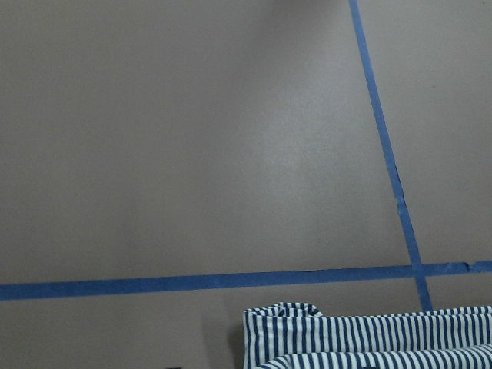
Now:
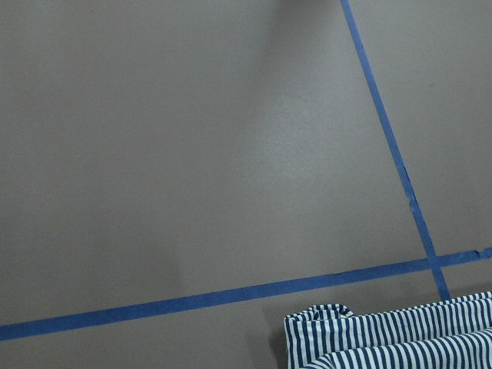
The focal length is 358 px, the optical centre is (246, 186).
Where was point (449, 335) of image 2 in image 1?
[427, 349]
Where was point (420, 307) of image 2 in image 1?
[398, 315]
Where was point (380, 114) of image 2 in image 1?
[376, 109]
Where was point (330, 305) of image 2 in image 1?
[298, 304]
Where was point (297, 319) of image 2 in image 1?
[258, 313]
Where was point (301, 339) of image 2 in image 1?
[260, 335]
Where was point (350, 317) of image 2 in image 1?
[317, 317]
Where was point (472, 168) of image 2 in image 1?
[469, 175]
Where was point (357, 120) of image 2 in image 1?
[350, 113]
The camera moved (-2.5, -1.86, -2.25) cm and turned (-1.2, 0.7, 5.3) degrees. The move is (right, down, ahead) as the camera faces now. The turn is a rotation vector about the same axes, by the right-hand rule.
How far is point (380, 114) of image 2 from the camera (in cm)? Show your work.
Match in image 1: (376, 109)
Lens distortion: small
Without the rotation = (376, 109) rotated by (1.2, -0.7, -5.3) degrees = (364, 90)
Parallax in y = 90 − 114 = -24 px
Pixels from centre = 90 − 186 = -96 px
Depth = (focal length × move down − pixels from centre × move ahead) ÷ parallax = (358 × (-1.86) − (-96) × (-2.25)) ÷ (-24) = (-665.88 − 216) ÷ (-24) = -881.88 ÷ (-24) = 36.7 cm
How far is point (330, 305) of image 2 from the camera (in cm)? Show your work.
Match in image 1: (298, 304)
Lens distortion: small
Without the rotation = (298, 304) rotated by (1.2, -0.7, -5.3) degrees = (303, 290)
Parallax in x = 303 − 330 = -27 px
Pixels from centre = 303 − 246 = 57 px
Depth = (focal length × move right − pixels from centre × move ahead) ÷ parallax = (358 × (-2.5) − 57 × (-2.25)) ÷ (-27) = (-895 − (-128.25)) ÷ (-27) = -766.75 ÷ (-27) = 28.4 cm
